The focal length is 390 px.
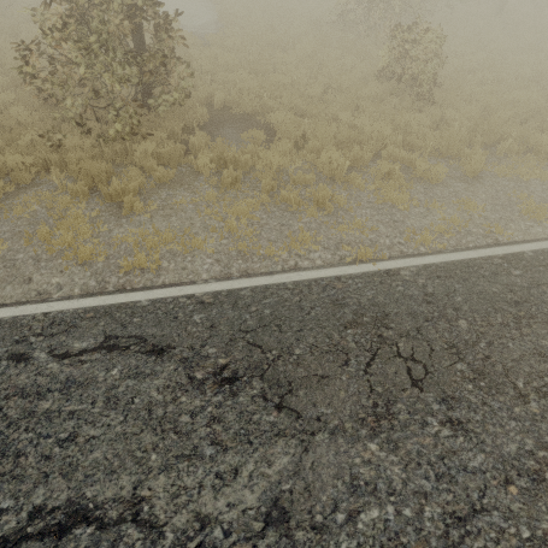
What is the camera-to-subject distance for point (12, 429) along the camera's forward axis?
3765 millimetres

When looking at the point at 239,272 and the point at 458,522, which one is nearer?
the point at 458,522

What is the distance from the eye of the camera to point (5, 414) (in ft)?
12.6

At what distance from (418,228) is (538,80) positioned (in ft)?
34.1

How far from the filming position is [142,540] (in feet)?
10.7

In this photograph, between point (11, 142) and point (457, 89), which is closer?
point (11, 142)

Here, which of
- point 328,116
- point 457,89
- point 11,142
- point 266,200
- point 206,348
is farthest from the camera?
point 457,89

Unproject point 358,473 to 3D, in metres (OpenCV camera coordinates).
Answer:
(0.74, 1.77, 3.73)

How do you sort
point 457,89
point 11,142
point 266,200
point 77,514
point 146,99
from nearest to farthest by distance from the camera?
point 77,514, point 266,200, point 11,142, point 146,99, point 457,89

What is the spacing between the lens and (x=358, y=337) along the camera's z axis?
4.80 meters

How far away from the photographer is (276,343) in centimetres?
466

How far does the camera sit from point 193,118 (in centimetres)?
898

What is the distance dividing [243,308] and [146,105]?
6.62 meters

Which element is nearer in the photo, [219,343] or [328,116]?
[219,343]

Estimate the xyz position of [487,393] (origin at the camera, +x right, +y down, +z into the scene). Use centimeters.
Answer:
(226, 124, 439)

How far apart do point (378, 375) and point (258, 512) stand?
1.84m

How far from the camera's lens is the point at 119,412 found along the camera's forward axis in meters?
3.96

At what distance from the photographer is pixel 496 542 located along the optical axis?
3465mm

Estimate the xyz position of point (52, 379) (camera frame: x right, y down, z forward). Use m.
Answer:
(-2.37, 1.11, 4.15)

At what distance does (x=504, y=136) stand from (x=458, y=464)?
8.50m

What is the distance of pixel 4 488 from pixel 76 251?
10.8 feet

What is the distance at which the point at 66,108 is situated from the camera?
8.71 meters

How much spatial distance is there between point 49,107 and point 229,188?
5.55 metres
